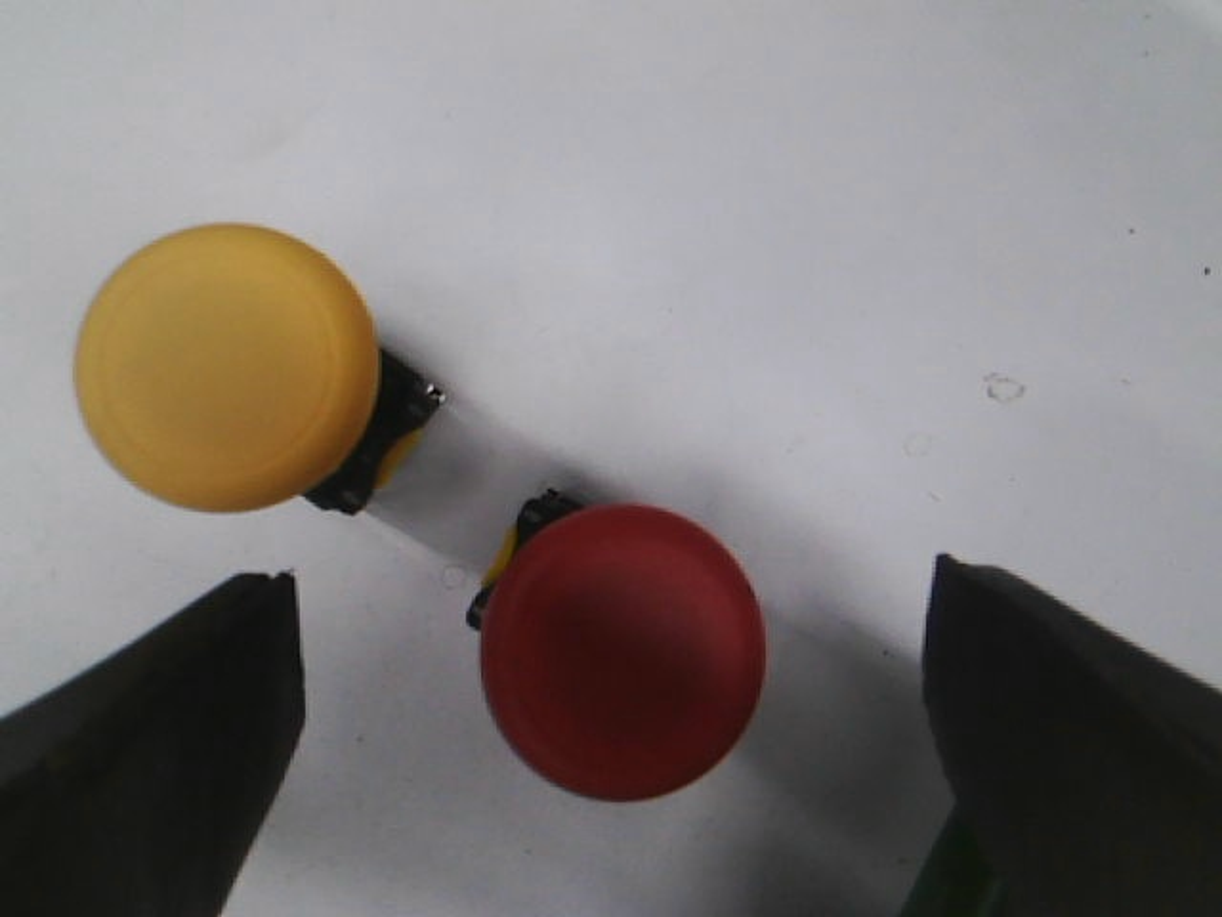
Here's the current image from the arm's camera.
Of the left or right border of the picture, which does the yellow button at x=226, y=352 sit nearer to?

left

When handing tools across in bottom-to-top image order, which of the red button at x=621, y=648 or the yellow button at x=226, y=352 passes over last?

the yellow button

If something struck the yellow button at x=226, y=352 on its left as seen in the photo, would the yellow button at x=226, y=352 move toward the middle or the edge of the frame?

the middle

